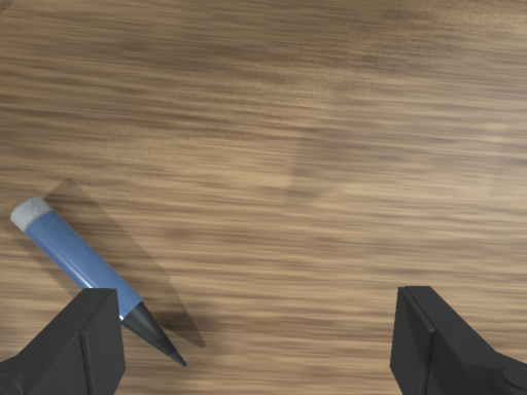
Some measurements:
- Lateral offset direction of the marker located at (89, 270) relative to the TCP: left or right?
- Left for the marker located at (89, 270).
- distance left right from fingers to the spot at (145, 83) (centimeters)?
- Should be 4.6 cm left.
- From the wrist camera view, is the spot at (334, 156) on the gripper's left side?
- no
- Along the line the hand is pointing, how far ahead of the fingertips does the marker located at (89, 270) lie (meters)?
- About 0.045 m, forward only.
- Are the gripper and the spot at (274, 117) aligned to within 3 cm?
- no
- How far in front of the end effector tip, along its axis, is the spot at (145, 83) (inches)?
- It's 3.3 in.
